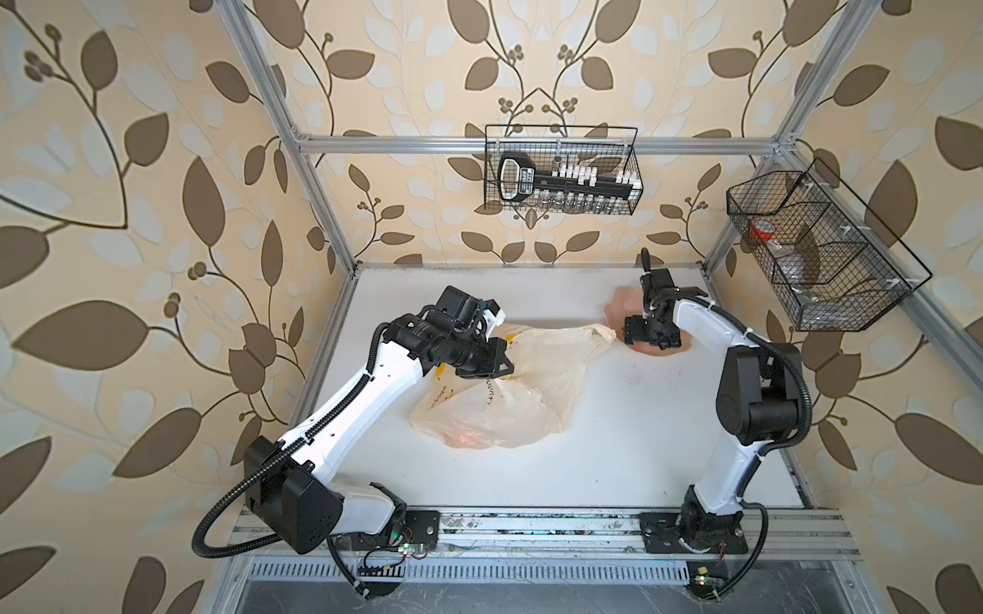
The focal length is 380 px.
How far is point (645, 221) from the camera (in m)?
1.124
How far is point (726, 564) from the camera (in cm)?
72.4
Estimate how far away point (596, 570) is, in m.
0.716
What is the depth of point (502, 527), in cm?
77.1
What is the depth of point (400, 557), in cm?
73.1
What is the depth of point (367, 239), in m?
1.197
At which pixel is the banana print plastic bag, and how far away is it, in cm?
(526, 406), 71.9 cm
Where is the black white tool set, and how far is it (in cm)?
(551, 187), 85.4 cm
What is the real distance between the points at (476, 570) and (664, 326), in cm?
60.3
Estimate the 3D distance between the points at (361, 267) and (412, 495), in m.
0.752
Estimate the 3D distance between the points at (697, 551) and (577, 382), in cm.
39.6
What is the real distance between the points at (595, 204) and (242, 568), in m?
1.044
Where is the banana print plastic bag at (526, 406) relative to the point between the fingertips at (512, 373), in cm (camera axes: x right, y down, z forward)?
2.6, 5.8, -2.1
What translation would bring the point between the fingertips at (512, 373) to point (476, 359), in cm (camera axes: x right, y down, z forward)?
-6.4, -4.1, -9.7
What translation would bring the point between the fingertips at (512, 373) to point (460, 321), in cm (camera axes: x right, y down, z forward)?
-8.6, -10.9, -13.5
